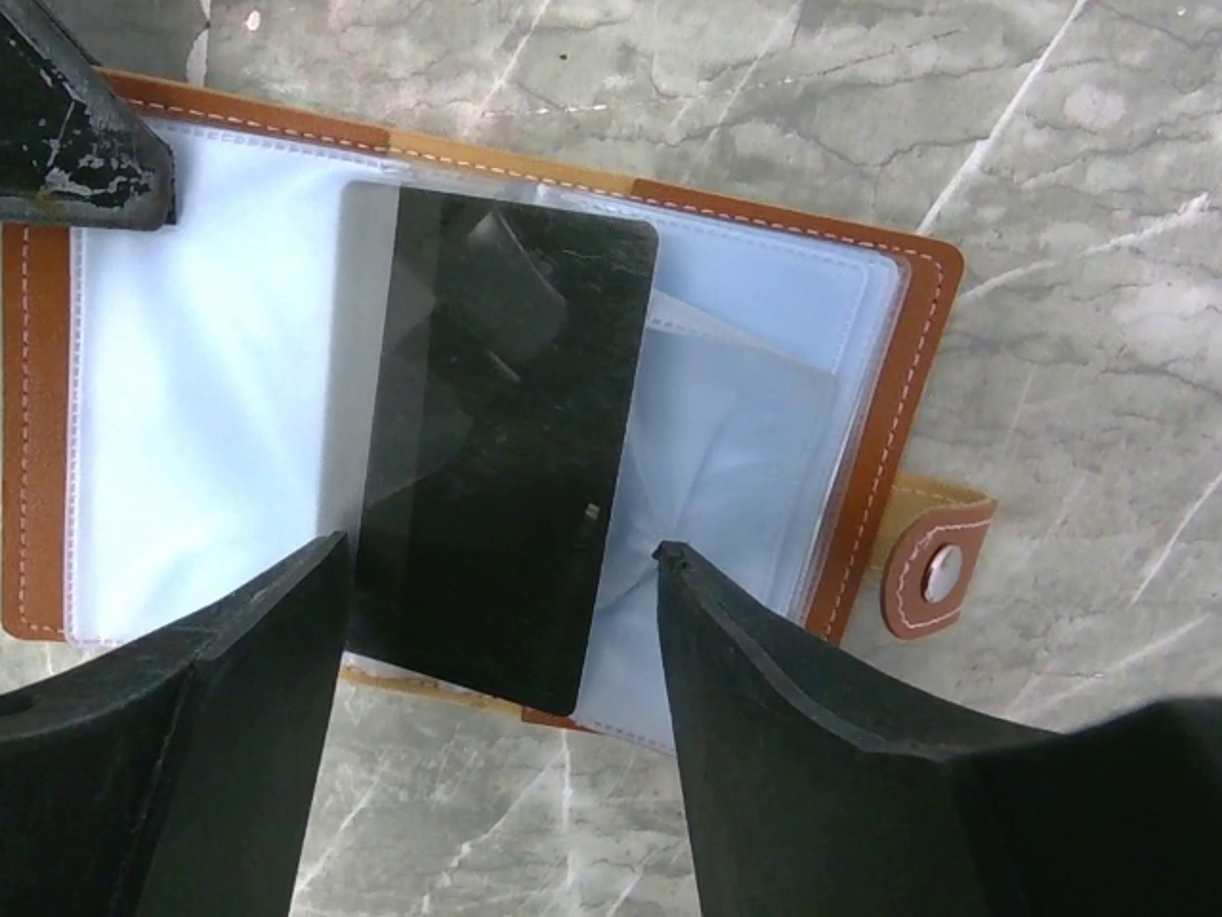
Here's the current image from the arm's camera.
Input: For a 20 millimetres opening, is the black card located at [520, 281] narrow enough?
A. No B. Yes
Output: A
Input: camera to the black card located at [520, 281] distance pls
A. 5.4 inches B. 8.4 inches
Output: A
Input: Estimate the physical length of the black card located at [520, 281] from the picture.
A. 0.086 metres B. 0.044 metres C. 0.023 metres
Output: A
